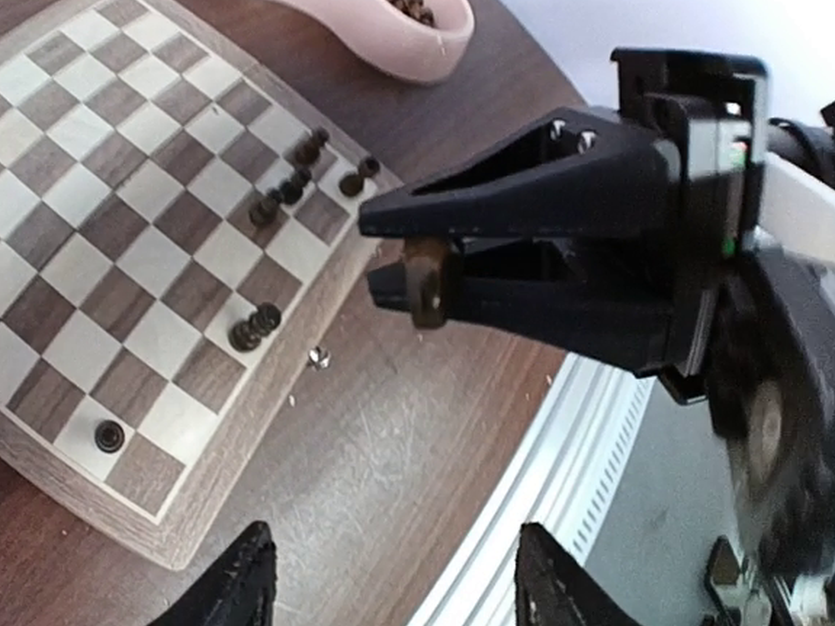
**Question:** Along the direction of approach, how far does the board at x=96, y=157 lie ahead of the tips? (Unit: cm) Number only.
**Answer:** 17.9

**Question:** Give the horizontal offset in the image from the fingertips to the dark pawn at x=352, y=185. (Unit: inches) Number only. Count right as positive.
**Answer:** -1.2

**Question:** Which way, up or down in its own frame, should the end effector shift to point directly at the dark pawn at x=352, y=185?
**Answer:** up

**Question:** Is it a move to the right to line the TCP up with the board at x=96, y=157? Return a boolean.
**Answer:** False

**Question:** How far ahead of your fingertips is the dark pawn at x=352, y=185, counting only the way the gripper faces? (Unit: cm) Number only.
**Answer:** 25.2

